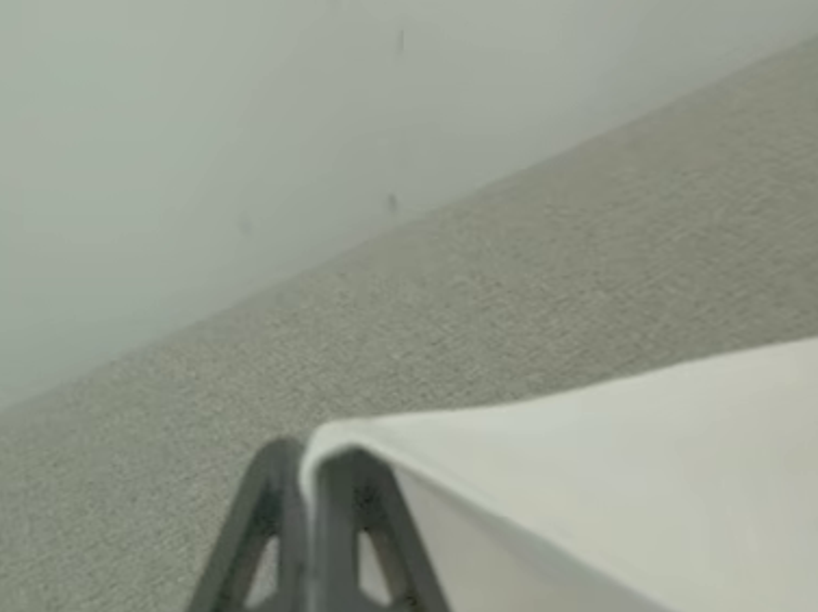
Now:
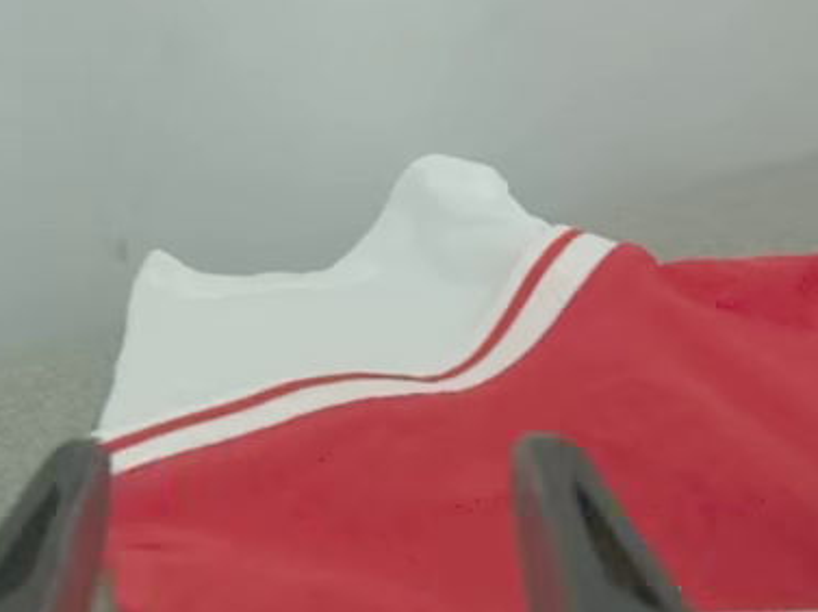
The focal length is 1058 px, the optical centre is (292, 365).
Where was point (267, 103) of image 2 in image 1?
[482, 59]
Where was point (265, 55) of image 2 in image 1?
[471, 23]
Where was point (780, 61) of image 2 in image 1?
out of view
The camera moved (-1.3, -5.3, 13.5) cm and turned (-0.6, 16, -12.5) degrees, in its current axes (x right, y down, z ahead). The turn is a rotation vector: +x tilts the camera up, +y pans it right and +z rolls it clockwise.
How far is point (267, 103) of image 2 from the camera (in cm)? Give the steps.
Match in image 1: (482, 59)
Lens distortion: small
With the camera's turn undone = (482, 59) rotated by (0.6, -16, 12.5) degrees = (249, 69)
Parallax in y = 69 - 103 = -34 px
Pixels from centre = 69 - 365 = -296 px
Depth = (focal length · move down - pixels from centre · move ahead) / parallax = (1058 · (-5.3) - (-296) · 13.5) / (-34) = (-5607.4 - (-3996)) / (-34) = -1611.4 / (-34) = 47.4 cm
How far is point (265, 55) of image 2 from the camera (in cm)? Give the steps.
Match in image 1: (471, 23)
Lens distortion: small
With the camera's turn undone = (471, 23) rotated by (0.6, -16, 12.5) degrees = (246, 31)
Parallax in y = 31 - 55 = -24 px
Pixels from centre = 31 - 365 = -334 px
Depth = (focal length · move down - pixels from centre · move ahead) / parallax = (1058 · (-5.3) - (-334) · 13.5) / (-24) = (-5607.4 - (-4509)) / (-24) = -1098.4 / (-24) = 45.8 cm
